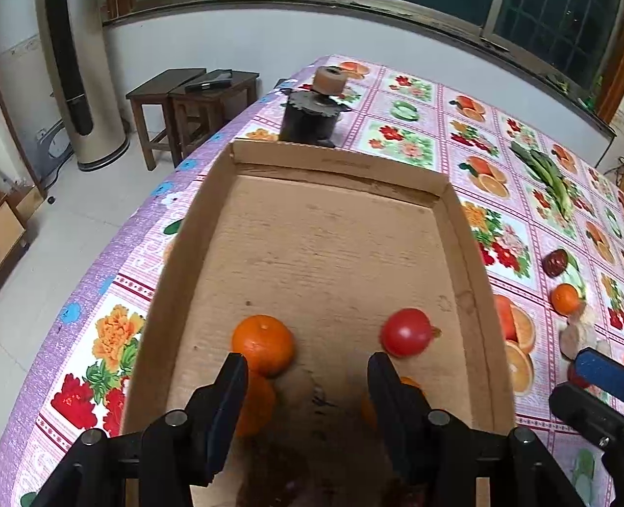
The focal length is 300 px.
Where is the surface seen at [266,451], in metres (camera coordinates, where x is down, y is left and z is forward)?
(0.105, 0.024, 0.135)

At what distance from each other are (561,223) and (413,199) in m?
0.262

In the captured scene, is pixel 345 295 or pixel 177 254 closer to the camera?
pixel 177 254

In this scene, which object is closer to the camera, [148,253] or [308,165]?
[148,253]

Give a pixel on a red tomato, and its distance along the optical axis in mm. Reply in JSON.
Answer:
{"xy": [406, 332], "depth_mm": 164}

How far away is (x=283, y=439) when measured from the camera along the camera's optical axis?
140mm

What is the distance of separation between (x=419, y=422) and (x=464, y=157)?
395mm

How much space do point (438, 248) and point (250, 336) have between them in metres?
0.182

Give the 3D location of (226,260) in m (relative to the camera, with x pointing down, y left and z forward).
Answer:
(0.004, 0.061, 0.209)

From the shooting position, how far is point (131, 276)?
7.55 inches

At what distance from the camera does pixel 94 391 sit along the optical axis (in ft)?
0.452

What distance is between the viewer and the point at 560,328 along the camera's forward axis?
214 mm

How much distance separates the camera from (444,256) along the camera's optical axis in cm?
24.6

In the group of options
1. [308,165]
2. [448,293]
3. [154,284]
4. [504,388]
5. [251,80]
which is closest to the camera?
[504,388]

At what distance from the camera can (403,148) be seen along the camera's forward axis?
1.163ft

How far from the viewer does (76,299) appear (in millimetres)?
176

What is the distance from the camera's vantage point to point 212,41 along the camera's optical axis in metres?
1.187

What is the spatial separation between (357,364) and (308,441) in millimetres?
56
